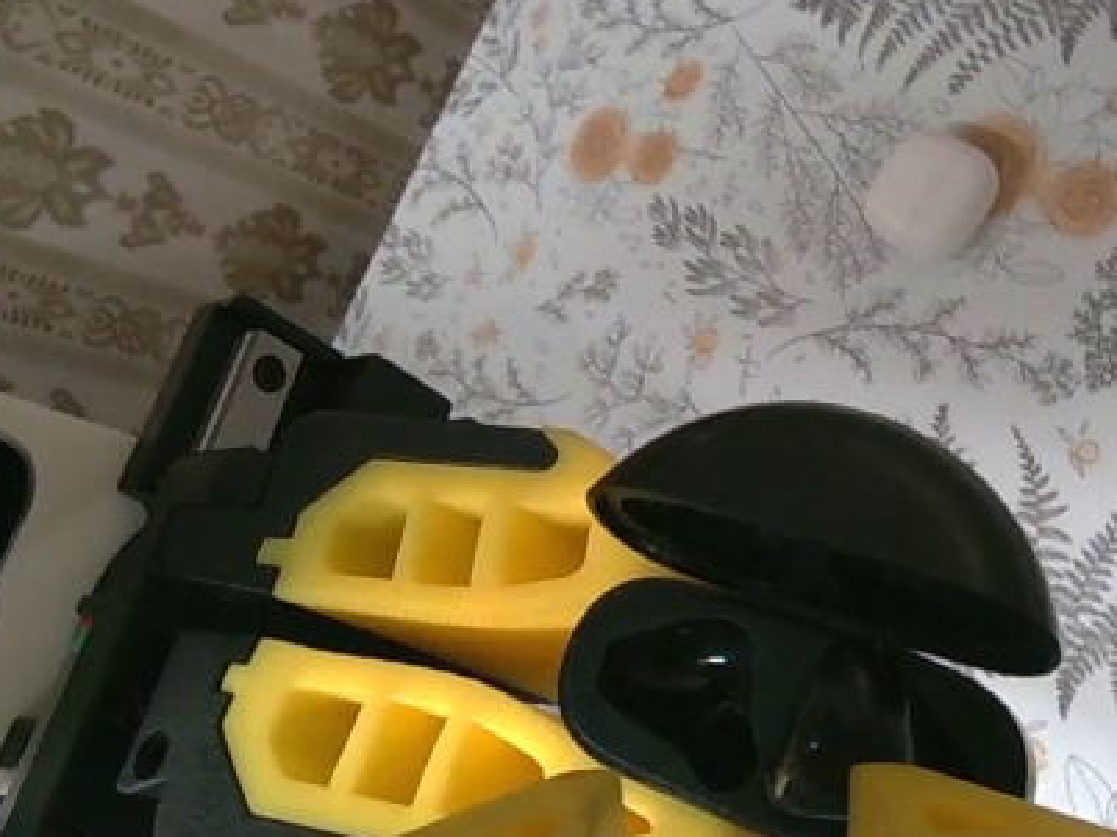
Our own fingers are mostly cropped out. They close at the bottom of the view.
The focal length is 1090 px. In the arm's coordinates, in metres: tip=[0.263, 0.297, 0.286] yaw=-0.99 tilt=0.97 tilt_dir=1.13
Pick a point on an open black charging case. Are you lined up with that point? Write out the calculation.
Open black charging case: at (723, 696)
Where the gripper would land if lowered vertically: (813, 812)
Error right in the picture: about -0.011 m
Error up in the picture: about 0.012 m
Picture right, in the arm's axes = (cos(yaw), sin(yaw)) = (cos(-0.99), sin(-0.99)) = (0.549, -0.836)
Picture up, in the arm's axes = (-sin(yaw), cos(yaw)) = (0.836, 0.549)
Move = error right * picture right + error up * picture up = -0.011 * (0.549, -0.836) + 0.012 * (0.836, 0.549) = (0.004, 0.016) m
Goal = tip + move = (0.263, 0.297) + (0.004, 0.016) = (0.267, 0.313) m
Distance to move = sqrt(0.004^2 + 0.016^2) = 0.016 m
Lined up (within 0.02 m)? 0.016 < 0.02, so yes
